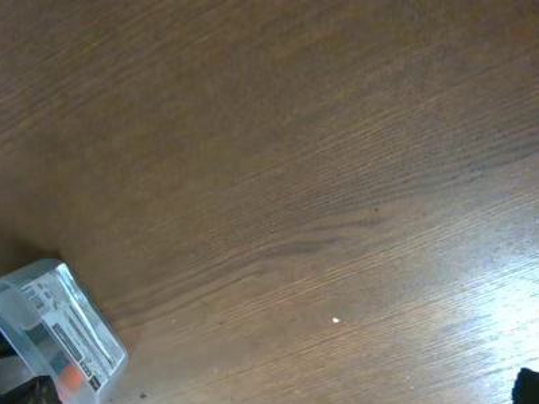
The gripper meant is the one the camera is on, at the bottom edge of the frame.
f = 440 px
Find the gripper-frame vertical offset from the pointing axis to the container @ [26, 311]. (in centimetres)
The TCP, moving up or down in the gripper's own frame to center on the container @ [26, 311], needs to go 8.6cm down.
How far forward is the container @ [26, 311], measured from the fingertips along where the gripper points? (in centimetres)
Roughly 16.2cm ahead of the tips.
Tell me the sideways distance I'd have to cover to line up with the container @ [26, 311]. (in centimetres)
15.7cm to the left to line up with the container @ [26, 311].
